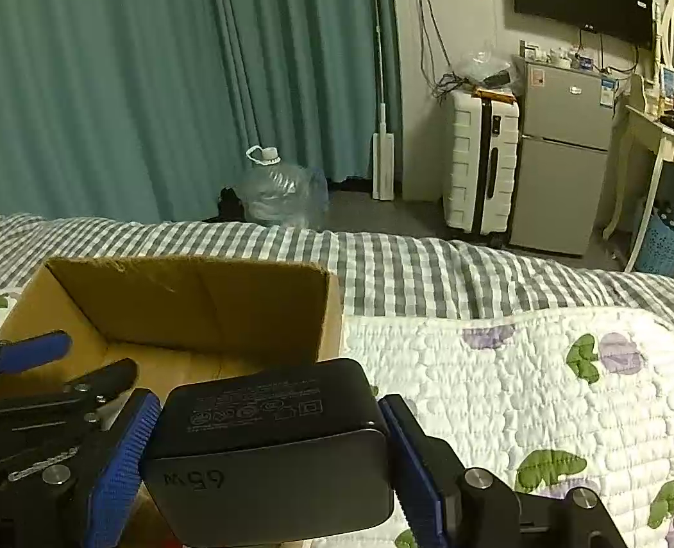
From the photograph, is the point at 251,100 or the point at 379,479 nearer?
the point at 379,479

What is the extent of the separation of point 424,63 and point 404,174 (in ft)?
1.985

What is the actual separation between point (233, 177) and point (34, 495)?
221.4cm

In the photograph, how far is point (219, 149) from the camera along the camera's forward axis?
1.962 metres

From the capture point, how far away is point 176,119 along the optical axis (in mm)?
1568

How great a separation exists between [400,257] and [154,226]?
0.319m

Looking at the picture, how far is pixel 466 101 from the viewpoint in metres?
1.337

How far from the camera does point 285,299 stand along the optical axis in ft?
0.778

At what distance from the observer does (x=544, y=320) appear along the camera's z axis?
0.970 ft

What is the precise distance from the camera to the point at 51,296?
24.0 cm

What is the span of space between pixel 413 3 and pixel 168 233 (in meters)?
1.714

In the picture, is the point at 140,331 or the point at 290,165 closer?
the point at 140,331

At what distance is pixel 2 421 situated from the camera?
0.108m

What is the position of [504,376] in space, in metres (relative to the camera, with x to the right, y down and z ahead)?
(0.128, 0.073, 0.271)

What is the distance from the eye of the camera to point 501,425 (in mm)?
243

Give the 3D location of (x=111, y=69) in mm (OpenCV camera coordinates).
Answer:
(-784, -770, 1133)

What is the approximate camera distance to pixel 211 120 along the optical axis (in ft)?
6.061

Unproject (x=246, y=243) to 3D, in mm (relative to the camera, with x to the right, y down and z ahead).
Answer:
(-97, -33, 417)

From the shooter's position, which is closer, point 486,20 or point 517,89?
point 517,89

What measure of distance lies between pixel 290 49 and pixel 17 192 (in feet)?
4.851

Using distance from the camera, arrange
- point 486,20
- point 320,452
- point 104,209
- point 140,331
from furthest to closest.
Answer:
point 486,20 > point 104,209 > point 140,331 > point 320,452

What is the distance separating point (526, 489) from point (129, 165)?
5.074 ft

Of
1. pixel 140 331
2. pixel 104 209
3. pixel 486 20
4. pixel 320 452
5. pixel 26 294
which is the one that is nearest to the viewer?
pixel 320 452
